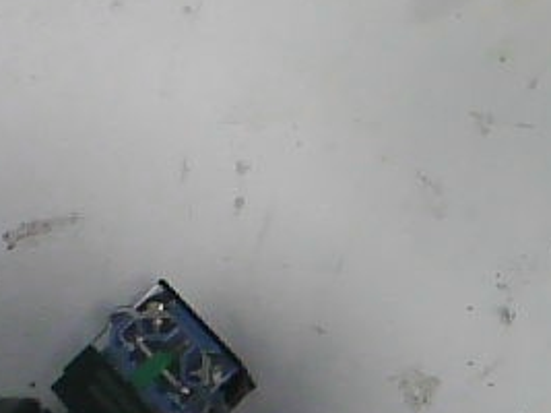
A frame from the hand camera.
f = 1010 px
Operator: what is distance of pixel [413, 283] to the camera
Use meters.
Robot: 0.288 m.
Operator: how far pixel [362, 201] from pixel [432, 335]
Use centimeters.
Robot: 4.4 cm.
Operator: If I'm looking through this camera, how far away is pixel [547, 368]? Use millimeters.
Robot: 274 mm.
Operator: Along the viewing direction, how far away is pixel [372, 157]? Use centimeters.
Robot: 30.3 cm.
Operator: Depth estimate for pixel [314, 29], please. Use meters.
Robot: 0.320 m.
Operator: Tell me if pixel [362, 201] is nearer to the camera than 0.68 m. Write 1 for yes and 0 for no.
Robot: 1
